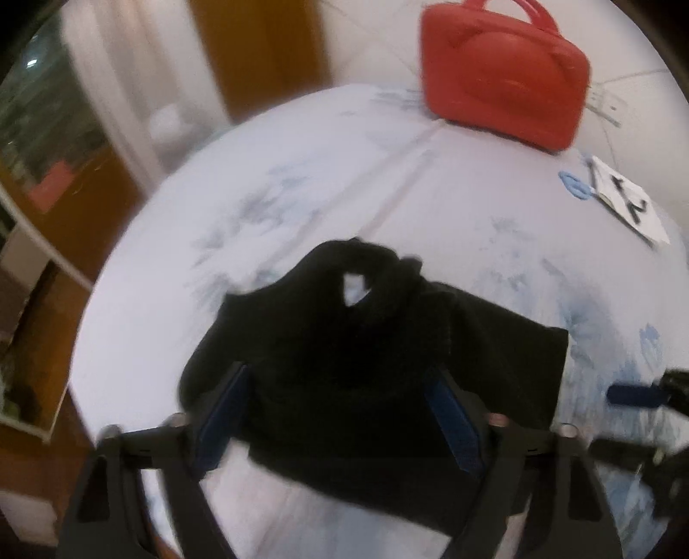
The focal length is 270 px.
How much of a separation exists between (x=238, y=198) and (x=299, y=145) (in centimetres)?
14.2

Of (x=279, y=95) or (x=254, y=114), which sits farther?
(x=254, y=114)

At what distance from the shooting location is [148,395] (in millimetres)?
201

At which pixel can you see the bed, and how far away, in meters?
(302, 181), 0.324 meters

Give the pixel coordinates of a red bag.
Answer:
[504,78]

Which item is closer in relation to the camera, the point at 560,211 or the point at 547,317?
the point at 547,317

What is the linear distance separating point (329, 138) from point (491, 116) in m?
0.28

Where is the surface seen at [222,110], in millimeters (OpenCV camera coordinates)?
(-564, -867, 958)

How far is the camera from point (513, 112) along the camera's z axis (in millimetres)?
290

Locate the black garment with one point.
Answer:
(370,344)

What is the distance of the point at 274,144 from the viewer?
39.7 cm

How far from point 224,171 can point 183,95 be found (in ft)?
3.73

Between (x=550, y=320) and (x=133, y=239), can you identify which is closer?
(x=550, y=320)

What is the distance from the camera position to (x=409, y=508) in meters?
0.13

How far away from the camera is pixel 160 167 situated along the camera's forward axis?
1.02m

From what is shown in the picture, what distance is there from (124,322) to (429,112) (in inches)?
24.09

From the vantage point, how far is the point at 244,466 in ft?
0.54

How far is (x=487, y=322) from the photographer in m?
0.18

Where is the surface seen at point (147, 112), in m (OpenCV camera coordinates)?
(-0.968, -0.901, 0.821)

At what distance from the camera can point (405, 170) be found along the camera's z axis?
0.31 meters
